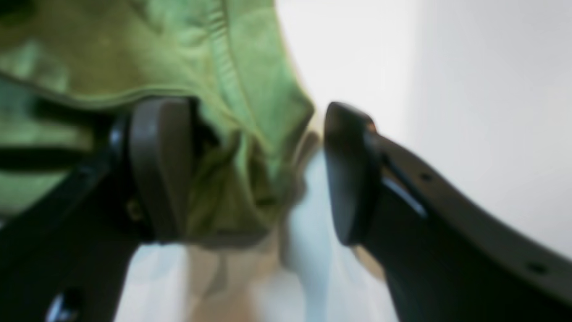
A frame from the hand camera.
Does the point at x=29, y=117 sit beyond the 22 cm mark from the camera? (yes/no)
no
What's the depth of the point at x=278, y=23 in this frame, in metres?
Close to 0.128 m.
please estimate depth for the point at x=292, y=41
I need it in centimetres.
13.0 cm, roughly.
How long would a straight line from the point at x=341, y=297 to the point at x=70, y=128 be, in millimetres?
About 104 mm apart.
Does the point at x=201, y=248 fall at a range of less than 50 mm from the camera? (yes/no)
no
